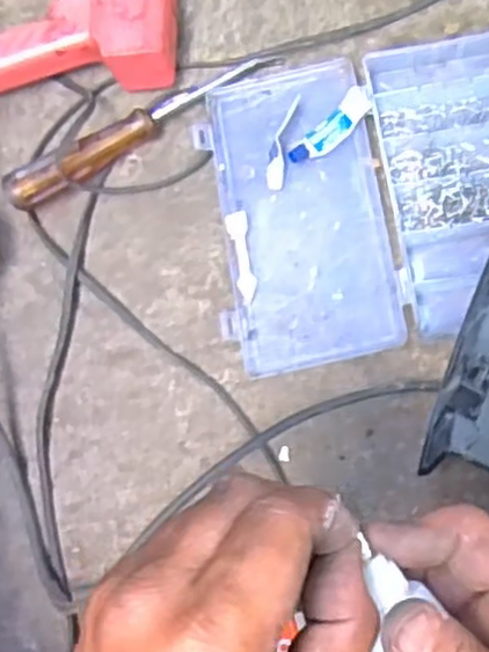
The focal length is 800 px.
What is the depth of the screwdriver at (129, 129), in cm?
55.8
